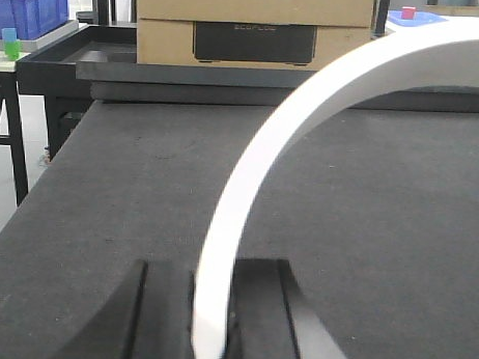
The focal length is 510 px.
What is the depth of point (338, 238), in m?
0.596
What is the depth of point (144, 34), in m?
1.014
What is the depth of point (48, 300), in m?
0.489
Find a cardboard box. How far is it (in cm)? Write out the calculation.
Position in the image: (245, 9)
Edge pixels: (137, 6), (372, 14)
Size in pixels = √((372 - 137)² + (14 - 6)²) = 235 px
Physical size ≈ 45.1 cm
Distance = focal length · physical size / size in pixels = 510 · 45.1 / 235 = 97.9 cm
